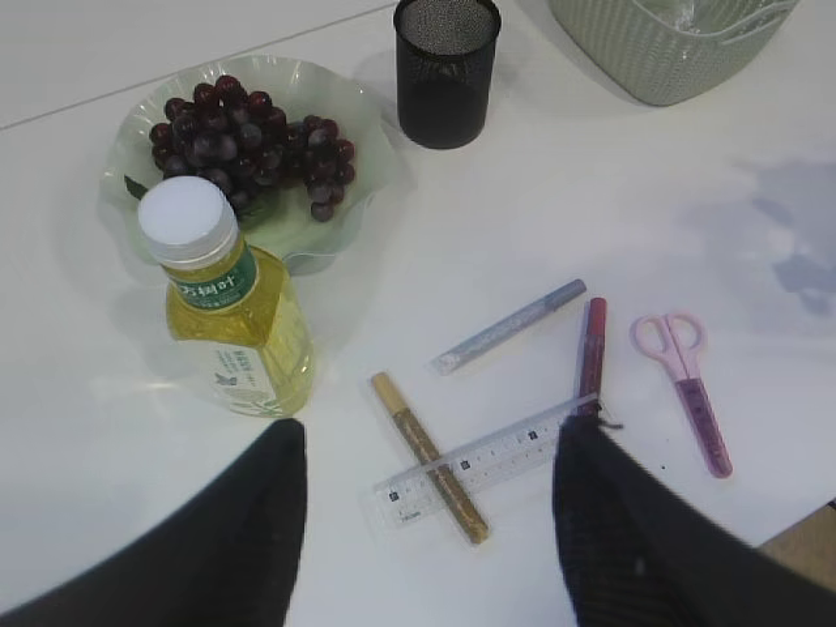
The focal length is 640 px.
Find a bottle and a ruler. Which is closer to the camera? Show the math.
Bottle: at (233, 314), depth ≈ 33.0 cm
Ruler: at (515, 450), depth ≈ 43.8 cm
Comparison: 33.0 < 43.8
Answer: bottle
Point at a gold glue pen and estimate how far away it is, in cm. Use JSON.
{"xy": [442, 477], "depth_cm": 42.3}
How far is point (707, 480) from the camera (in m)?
0.429
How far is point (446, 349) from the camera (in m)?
0.474
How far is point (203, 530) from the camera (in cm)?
8.0
